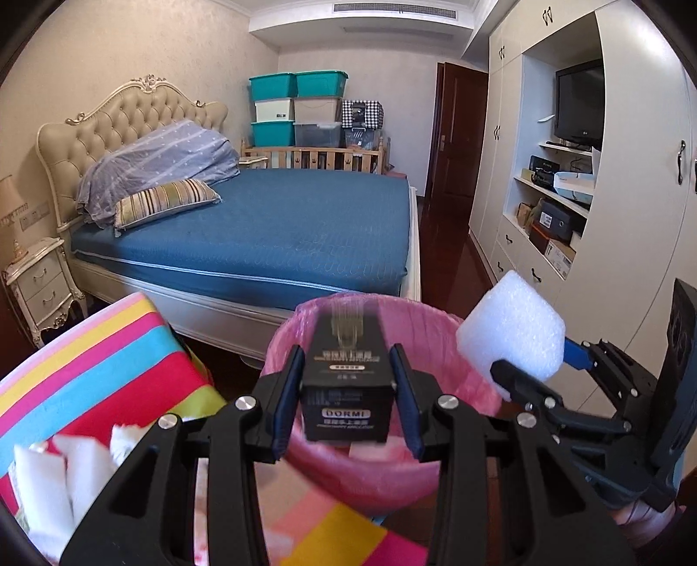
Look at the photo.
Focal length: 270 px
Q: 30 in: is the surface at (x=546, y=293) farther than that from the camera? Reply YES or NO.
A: YES
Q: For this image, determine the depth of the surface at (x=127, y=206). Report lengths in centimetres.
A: It's roughly 88.6 cm from the lens.
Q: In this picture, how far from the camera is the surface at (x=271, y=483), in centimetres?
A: Roughly 16.4 cm from the viewpoint.
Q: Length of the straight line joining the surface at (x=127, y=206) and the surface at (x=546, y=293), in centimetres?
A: Straight line: 198.1 cm.
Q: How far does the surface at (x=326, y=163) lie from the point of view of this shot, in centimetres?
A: The depth is 287.0 cm.
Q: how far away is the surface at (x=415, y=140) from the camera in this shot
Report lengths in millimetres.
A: Maybe 3288 mm.
